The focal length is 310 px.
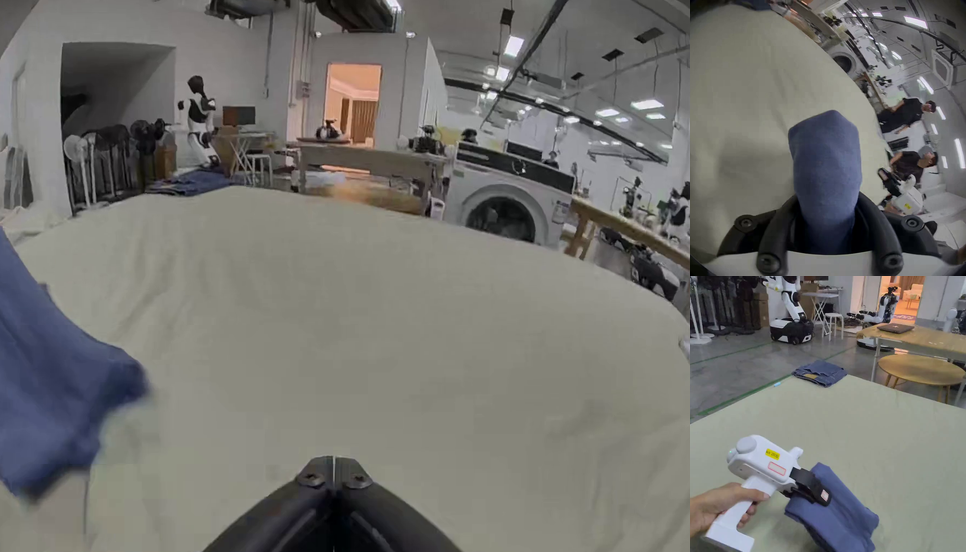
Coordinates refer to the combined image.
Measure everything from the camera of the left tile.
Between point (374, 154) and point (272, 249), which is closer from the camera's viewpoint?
point (272, 249)

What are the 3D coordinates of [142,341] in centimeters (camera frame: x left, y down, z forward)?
(22.6, 6.5, 29.1)

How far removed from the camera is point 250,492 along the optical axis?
16.6cm

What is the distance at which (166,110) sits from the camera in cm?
401.1

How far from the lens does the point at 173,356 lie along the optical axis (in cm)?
27.6

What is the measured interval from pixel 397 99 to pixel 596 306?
6156 mm

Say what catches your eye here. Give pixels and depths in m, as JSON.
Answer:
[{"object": "washing machine", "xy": [502, 207], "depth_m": 1.340}]

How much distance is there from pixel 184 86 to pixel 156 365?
17.918 ft

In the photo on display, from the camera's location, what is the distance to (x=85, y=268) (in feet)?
1.42

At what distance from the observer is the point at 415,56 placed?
16.633ft

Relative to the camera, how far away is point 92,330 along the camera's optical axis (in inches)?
11.53

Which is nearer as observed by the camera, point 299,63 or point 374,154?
point 374,154

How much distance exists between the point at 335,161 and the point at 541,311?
1.39m

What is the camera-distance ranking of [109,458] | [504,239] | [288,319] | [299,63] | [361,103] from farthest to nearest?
1. [361,103]
2. [299,63]
3. [504,239]
4. [288,319]
5. [109,458]

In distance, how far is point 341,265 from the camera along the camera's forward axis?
20.52 inches

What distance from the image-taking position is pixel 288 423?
0.742ft

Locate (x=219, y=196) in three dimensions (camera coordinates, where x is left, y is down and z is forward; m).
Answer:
(0.397, -0.265, 0.931)

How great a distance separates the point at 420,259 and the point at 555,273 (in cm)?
39.9
